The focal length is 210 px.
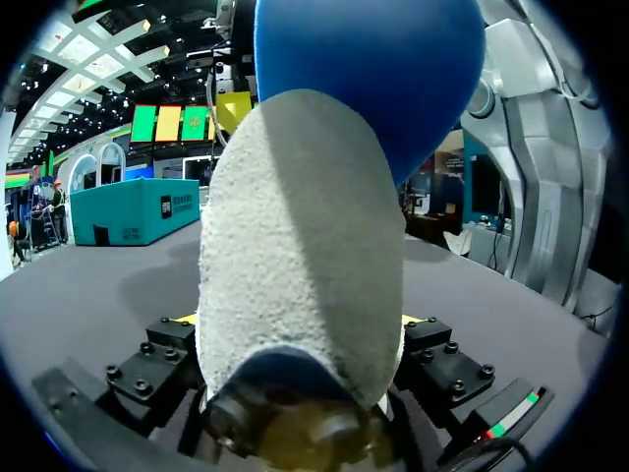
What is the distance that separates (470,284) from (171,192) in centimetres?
63.6

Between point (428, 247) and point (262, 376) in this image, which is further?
point (428, 247)

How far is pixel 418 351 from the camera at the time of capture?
0.06 meters

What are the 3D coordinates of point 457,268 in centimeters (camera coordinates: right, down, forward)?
(23.6, 5.3, 26.3)

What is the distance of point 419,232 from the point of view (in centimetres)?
312.9

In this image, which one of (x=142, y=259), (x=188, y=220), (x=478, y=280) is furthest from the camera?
(x=188, y=220)

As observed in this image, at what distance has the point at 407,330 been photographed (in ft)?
0.23

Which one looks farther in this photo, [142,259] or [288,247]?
[142,259]

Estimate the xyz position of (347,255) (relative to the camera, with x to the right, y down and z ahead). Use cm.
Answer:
(1.0, 0.5, 4.9)

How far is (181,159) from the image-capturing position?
4273mm

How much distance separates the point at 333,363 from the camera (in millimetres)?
44

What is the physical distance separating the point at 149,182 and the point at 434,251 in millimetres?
605

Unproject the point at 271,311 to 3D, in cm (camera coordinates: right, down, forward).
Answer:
(-0.8, 1.8, 4.6)

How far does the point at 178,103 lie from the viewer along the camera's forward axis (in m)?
3.88

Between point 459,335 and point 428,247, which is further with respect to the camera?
point 428,247

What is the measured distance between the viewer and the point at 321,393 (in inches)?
1.64

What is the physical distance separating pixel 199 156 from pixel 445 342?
5447 millimetres

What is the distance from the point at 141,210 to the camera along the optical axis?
0.32m

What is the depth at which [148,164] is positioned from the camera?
13.330ft

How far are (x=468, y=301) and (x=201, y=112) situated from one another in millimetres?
5777

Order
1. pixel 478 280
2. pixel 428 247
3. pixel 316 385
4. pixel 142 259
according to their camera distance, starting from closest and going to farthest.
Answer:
pixel 316 385, pixel 478 280, pixel 142 259, pixel 428 247

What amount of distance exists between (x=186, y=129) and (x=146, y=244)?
17.509ft

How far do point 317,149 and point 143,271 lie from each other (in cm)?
29.8
